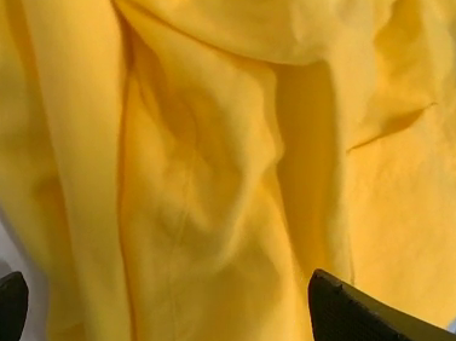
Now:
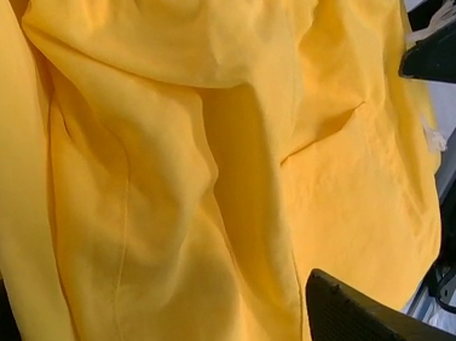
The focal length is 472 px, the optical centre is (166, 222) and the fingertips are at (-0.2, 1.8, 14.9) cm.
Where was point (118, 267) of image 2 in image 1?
[178, 230]
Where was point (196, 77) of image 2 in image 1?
[274, 53]
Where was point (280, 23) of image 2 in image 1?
[360, 8]
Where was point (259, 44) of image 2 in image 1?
[338, 25]
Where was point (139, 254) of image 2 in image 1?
[198, 220]
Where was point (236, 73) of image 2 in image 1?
[313, 50]
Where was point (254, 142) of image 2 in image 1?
[321, 124]
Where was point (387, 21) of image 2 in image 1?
out of view
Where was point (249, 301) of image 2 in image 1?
[299, 282]
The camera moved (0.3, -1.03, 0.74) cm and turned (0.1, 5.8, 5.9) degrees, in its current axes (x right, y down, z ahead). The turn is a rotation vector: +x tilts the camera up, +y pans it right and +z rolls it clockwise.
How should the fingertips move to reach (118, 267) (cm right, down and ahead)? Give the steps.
Match in image 1: (178, 230)
Lens distortion: small
Corrected for the turn = (178, 230) rotated by (-0.1, -5.8, -5.9) degrees = (131, 232)
Parallax in y = 232 - 267 = -35 px
Pixels from centre = 232 - 222 = 10 px
Depth = (focal length * move down - pixels from centre * move ahead) / parallax = (472 * (-1.03) - 10 * 0.74) / (-35) = (-486.16 - 7.4) / (-35) = -493.56 / (-35) = 14.1 cm
Right of the camera = (x - centre x) * depth / focal length = (118 - 166) * 14.1 / 472 = -1.4 cm
Down from the camera = (y - centre y) * depth / focal length = (267 - 222) * 14.1 / 472 = 1.3 cm
From the fingertips = (right, down, depth) - fingertips = (-1.4, 1.3, 14.1) - (-0.2, 1.8, 14.9) = (-1.2, -0.5, -0.8) cm
Between the fingers? yes
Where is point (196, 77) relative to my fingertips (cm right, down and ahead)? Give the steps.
Match in image 1: (274, 53)
Lens distortion: small
Corrected for the turn = (274, 53) rotated by (-0.1, -5.8, -5.9) degrees = (207, 49)
Parallax in y = 49 - 77 = -28 px
Pixels from centre = 49 - 222 = -173 px
Depth = (focal length * move down - pixels from centre * move ahead) / parallax = (472 * (-1.03) - (-173) * 0.74) / (-28) = (-486.16 - (-128.02)) / (-28) = -358.14 / (-28) = 12.8 cm
Right of the camera = (x - centre x) * depth / focal length = (196 - 166) * 12.8 / 472 = 0.8 cm
Down from the camera = (y - centre y) * depth / focal length = (77 - 222) * 12.8 / 472 = -3.9 cm
From the fingertips = (right, down, depth) - fingertips = (0.8, -3.9, 12.8) - (-0.2, 1.8, 14.9) = (1.0, -5.7, -2.1) cm
Between the fingers? no
